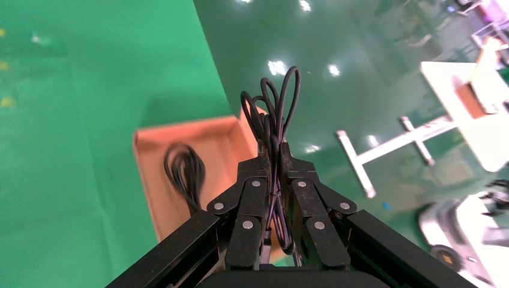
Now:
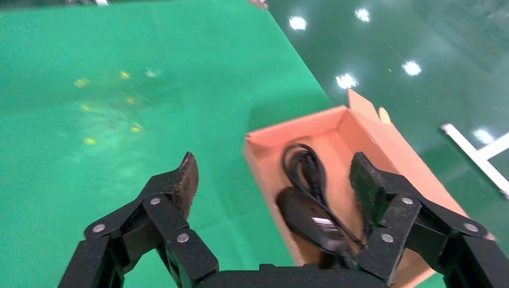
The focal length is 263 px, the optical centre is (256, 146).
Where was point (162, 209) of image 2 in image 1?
on the gripper
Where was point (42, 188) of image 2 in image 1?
out of view
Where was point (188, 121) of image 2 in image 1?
[76, 102]
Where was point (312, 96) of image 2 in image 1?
[212, 98]
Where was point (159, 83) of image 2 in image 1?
[48, 52]
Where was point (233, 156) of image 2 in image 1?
[120, 146]
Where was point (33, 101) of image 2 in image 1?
out of view
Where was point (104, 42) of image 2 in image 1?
out of view
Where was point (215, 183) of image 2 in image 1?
[95, 171]
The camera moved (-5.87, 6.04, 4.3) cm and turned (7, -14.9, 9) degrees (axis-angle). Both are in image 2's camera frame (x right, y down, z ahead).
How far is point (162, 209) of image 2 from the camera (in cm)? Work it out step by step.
Same point in image 1: it moves with the camera, so can't triangulate
Depth by eye ~ 9.7 cm
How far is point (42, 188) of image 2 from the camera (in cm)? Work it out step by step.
Same point in image 1: out of view, so can't triangulate
Depth by eye ~ 31.3 cm
